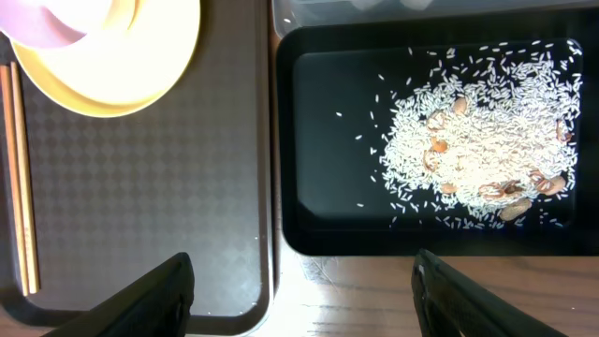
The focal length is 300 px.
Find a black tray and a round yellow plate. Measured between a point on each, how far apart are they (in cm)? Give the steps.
Black tray: at (333, 57), depth ~ 27.6 cm
Round yellow plate: at (105, 76), depth ~ 29.3 cm
Difference in the image plane ~ 22.0 cm
Depth difference = 29.3 - 27.6 = 1.7 cm
Total distance = sqrt(difference in the image plane**2 + depth difference**2) = sqrt(22.0**2 + 1.7**2) = 22.1 cm
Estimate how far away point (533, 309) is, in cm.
28.5
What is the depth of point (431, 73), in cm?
26.9
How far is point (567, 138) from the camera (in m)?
0.261
